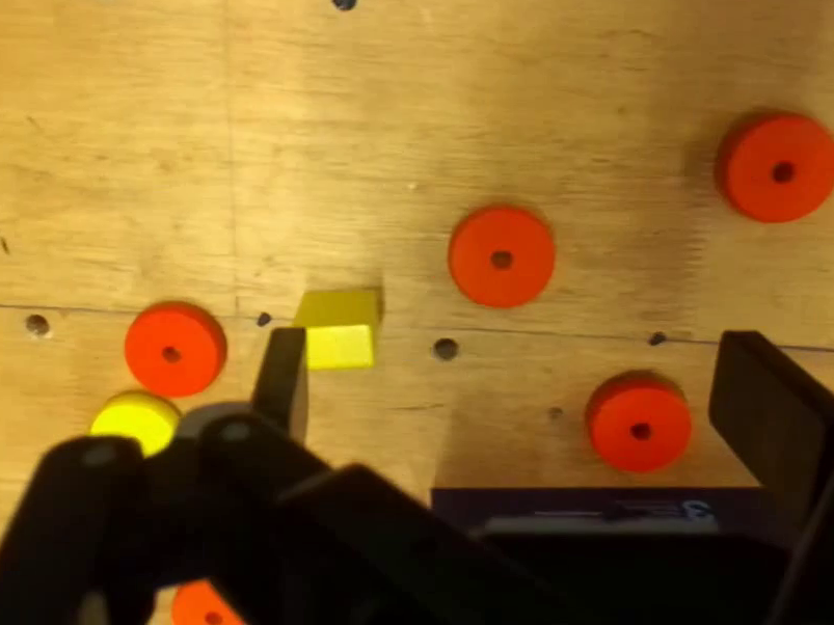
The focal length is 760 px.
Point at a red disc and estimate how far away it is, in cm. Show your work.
Position in the image: (177, 337)
Opposite edges: (125, 349), (225, 349)
Size in pixels = 225 - 125 = 100 px
Real size ~ 3.8 cm
Distance from the camera = focal length * real size / size in pixels = 760 * 3.8 / 100 = 28.9 cm
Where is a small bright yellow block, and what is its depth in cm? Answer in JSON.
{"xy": [339, 311], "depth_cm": 26.3}
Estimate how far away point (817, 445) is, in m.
0.126
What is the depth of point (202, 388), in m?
0.291
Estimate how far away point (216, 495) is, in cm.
11.1
